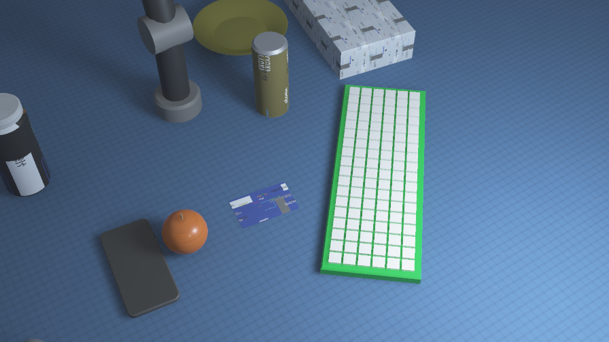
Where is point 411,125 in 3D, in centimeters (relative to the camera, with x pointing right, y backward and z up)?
(16.3, -114.0, 7.0)

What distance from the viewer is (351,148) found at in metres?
1.105

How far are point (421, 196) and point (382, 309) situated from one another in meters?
0.186

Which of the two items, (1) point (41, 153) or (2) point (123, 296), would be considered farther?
(1) point (41, 153)

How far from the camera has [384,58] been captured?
4.061ft

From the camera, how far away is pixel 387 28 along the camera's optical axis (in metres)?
1.226

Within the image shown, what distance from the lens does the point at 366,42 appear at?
1203 millimetres

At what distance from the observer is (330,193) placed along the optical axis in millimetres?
1055

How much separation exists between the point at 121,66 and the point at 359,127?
0.423 metres

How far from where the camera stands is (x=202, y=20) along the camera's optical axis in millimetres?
1309

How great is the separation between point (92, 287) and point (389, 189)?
42.1cm

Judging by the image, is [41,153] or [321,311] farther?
[41,153]

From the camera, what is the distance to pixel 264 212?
41.27 inches

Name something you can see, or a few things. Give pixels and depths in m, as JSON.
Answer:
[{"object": "card", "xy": [263, 205], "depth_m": 1.056}, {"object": "can", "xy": [270, 74], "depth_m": 1.100}, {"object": "plate", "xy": [236, 24], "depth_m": 1.321}, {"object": "keyboard", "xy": [377, 186], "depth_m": 1.061}]

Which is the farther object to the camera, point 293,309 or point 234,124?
point 234,124

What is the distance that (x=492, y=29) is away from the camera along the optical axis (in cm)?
131.7

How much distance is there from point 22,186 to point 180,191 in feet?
0.716

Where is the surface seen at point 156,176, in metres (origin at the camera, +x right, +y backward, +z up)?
(-0.216, -1.093, -0.008)
